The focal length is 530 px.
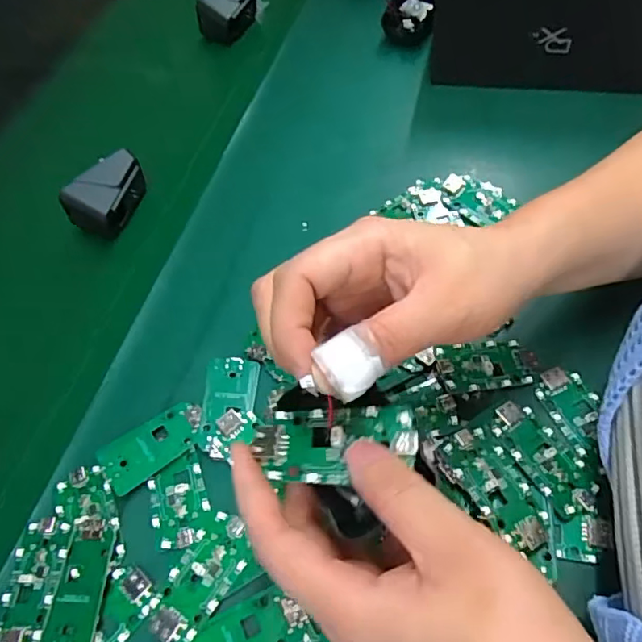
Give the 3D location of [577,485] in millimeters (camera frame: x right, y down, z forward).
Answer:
(134, 87, 280)

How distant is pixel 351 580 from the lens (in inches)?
6.63

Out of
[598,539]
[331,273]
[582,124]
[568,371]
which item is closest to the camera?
[331,273]

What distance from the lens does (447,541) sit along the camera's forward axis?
16.5 cm

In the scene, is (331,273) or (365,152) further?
(365,152)

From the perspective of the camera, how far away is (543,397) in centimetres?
31.1

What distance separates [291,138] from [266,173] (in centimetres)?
4.8

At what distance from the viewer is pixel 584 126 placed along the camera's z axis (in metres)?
0.453

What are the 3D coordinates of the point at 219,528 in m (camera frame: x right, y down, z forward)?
(-0.054, 0.111, 0.285)

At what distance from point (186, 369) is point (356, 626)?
0.223m

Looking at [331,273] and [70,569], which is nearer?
[331,273]

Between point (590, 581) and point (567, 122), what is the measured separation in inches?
14.41

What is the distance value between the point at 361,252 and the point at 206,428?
0.541ft

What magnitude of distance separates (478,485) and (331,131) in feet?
1.058

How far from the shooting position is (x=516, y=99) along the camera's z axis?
1.544 ft

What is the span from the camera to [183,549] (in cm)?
28.2

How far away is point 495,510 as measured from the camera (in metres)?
0.269

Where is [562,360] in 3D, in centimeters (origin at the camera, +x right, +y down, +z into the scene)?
(14.4, 2.3, 31.9)

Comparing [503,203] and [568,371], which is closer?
[568,371]

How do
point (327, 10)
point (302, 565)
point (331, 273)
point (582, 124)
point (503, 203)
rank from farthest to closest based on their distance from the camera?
point (327, 10) > point (582, 124) > point (503, 203) > point (331, 273) > point (302, 565)

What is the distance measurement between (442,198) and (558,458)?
19.8cm

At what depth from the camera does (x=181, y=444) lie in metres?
0.313

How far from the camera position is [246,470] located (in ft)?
0.669
